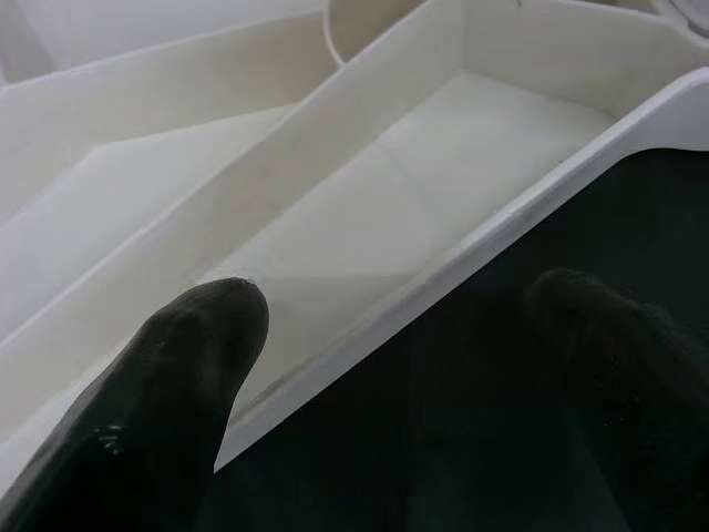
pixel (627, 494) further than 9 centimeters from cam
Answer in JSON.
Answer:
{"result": false}
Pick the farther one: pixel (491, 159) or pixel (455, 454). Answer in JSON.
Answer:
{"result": "pixel (491, 159)"}
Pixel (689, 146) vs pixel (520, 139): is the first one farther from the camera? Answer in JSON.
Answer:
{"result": false}
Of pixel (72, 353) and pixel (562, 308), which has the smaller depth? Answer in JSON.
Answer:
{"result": "pixel (562, 308)"}
